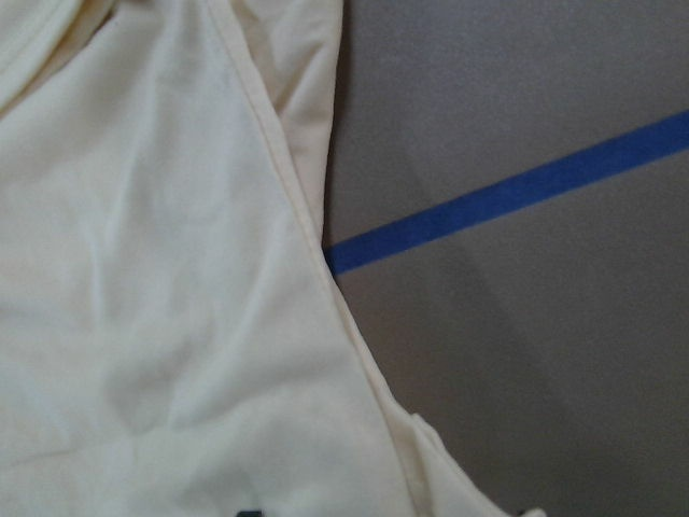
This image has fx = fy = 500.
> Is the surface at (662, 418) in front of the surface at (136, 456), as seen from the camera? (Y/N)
Y.
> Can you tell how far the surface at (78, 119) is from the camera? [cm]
18.7 cm.
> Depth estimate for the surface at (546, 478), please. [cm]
15.2 cm.
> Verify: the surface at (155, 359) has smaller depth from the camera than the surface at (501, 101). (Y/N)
N.
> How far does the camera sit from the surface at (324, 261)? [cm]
16.3 cm.
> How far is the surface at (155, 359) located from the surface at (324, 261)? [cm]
7.2 cm.
